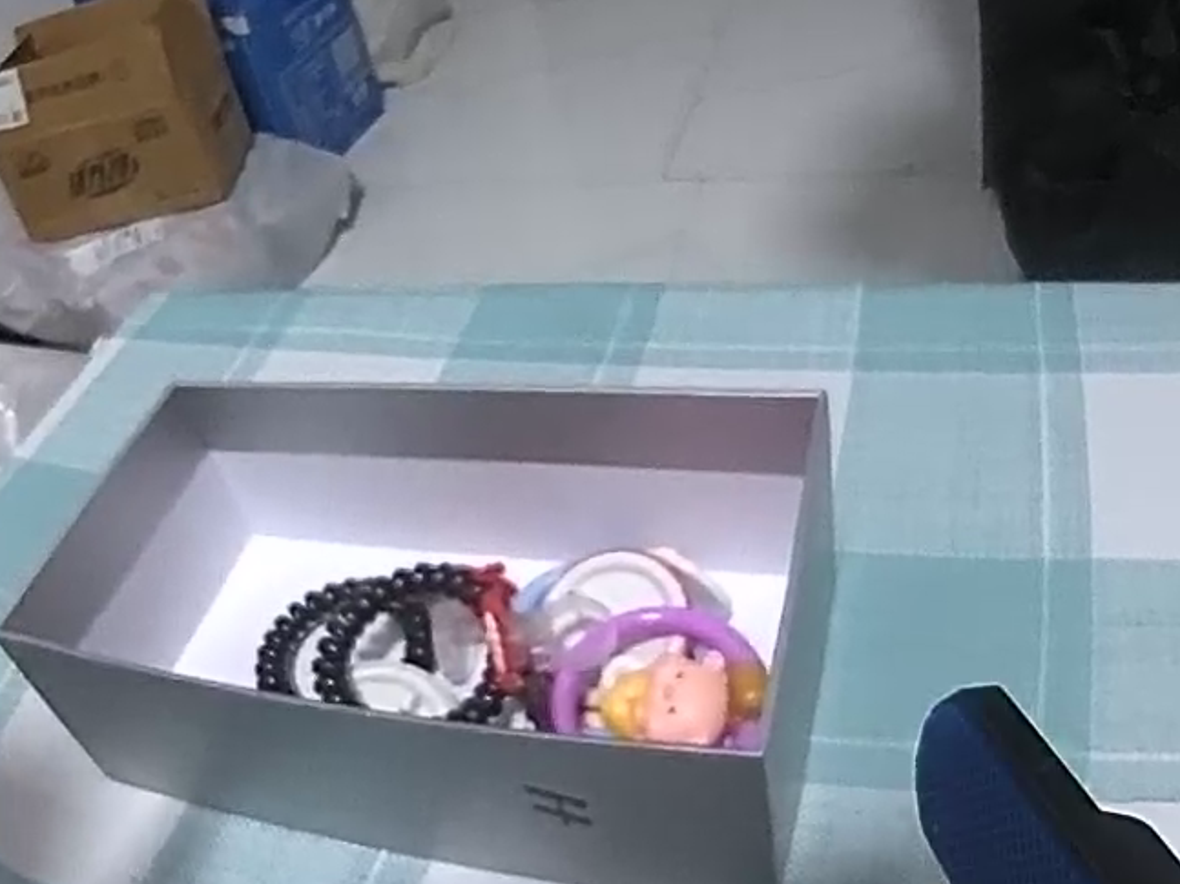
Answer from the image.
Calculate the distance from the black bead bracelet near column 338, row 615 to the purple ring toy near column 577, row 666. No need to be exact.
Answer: 7 centimeters
